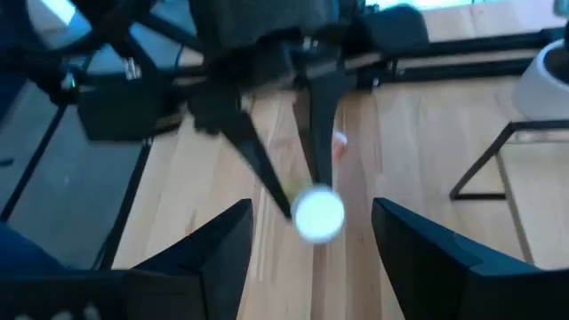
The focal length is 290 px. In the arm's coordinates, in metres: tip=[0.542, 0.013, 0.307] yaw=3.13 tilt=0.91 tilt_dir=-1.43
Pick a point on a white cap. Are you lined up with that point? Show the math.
White cap: pixel (315, 201)
Spot straight below the gripper: (344, 295)
Error right in the picture ≈ -0.003 m
Error up in the picture ≈ 0.015 m
Picture right, in the arm's axes = (cos(yaw), sin(yaw)) = (cos(3.13), sin(3.13)) = (-1.000, 0.012)
Picture up, in the arm's axes = (-sin(yaw), cos(yaw)) = (-0.012, -1.000)
Move = error right × picture right + error up × picture up = -0.003 × (-1.000, 0.012) + 0.015 × (-0.012, -1.000) = (0.003, -0.015) m
Target = tip + move = (0.542, 0.013) + (0.003, -0.015) = (0.545, -0.002) m
Length of the move = √(0.003² + (-0.015)²) = 0.015 m
Lined up (within 0.02 m)? 0.015 < 0.02, so yes
